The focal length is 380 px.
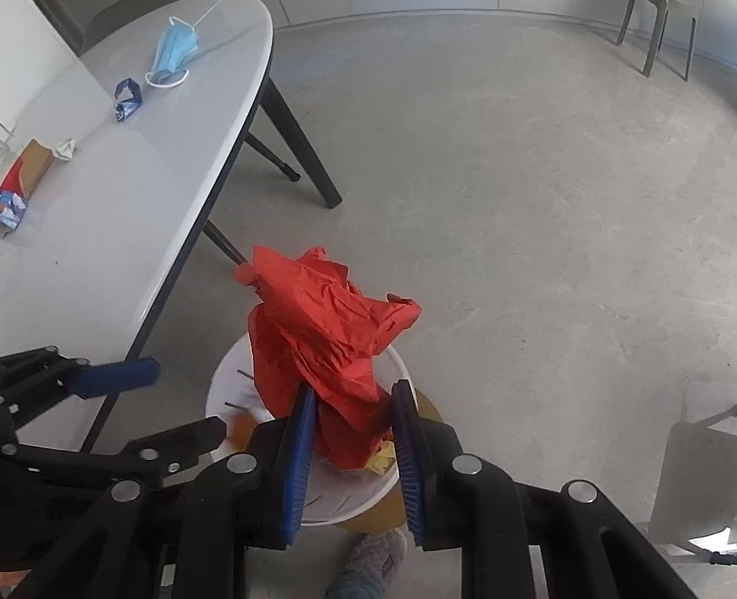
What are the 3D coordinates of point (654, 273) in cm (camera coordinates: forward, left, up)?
(87.3, -82.1, 7.2)

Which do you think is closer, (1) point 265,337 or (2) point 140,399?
(1) point 265,337

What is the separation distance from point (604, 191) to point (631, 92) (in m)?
0.660

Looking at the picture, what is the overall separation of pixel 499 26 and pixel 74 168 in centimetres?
193.6

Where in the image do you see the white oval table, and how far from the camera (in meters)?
[137,149], 0.322 meters

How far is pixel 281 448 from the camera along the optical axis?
85mm

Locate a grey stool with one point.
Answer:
[662, 22]

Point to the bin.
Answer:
(399, 371)

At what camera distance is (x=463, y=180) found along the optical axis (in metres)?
1.121

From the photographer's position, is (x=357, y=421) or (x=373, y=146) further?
(x=373, y=146)

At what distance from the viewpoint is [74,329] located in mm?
241

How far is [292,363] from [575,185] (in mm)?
1191

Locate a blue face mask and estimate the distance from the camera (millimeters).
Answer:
(174, 53), 355 millimeters

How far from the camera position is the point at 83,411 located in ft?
0.685

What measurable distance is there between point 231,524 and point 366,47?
6.436ft

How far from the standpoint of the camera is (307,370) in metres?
0.113

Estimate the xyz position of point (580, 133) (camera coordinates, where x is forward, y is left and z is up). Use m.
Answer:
(1.116, -0.753, 0.583)

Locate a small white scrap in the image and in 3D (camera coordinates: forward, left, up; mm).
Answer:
(66, 150), at (361, 396, 198)

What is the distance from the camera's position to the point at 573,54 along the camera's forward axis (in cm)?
130.5

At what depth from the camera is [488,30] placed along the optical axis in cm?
146.8

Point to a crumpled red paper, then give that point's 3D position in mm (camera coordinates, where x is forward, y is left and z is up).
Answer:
[329,342], at (107, 11, -12)

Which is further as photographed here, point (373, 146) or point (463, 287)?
point (373, 146)

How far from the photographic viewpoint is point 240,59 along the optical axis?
347mm
